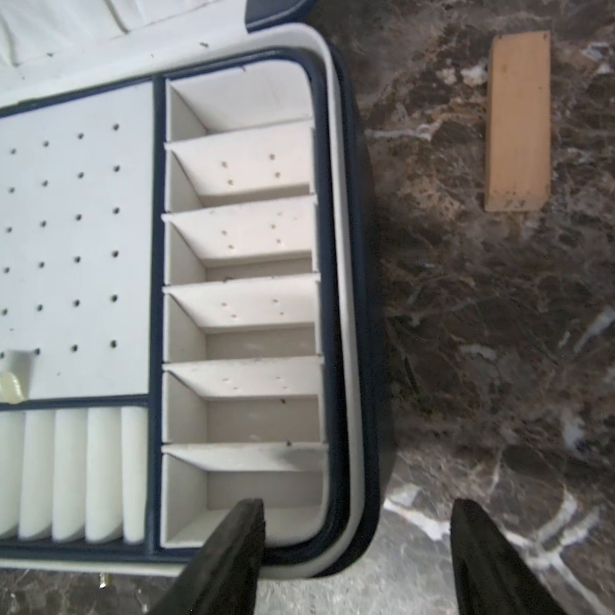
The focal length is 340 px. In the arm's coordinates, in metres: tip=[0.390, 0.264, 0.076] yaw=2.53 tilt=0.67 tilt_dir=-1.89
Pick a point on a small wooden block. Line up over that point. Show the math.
Small wooden block: pixel (519, 129)
Spot straight below the gripper: (355, 512)
Error right in the picture: about 0.062 m
Error up in the picture: about 0.134 m
Picture right, in the arm's axes = (cos(yaw), sin(yaw)) = (cos(2.53), sin(2.53)) = (-0.819, 0.574)
Picture up, in the arm's axes = (-sin(yaw), cos(yaw)) = (-0.574, -0.819)
Move = error right * picture right + error up * picture up = 0.062 * (-0.819, 0.574) + 0.134 * (-0.574, -0.819) = (-0.128, -0.074) m
New position = tip + move = (0.390, 0.264) + (-0.128, -0.074) = (0.262, 0.190) m
Length of the move = sqrt((-0.128)^2 + (-0.074)^2) = 0.148 m
Already lined up (within 0.02 m)? 0.148 >= 0.02, so no
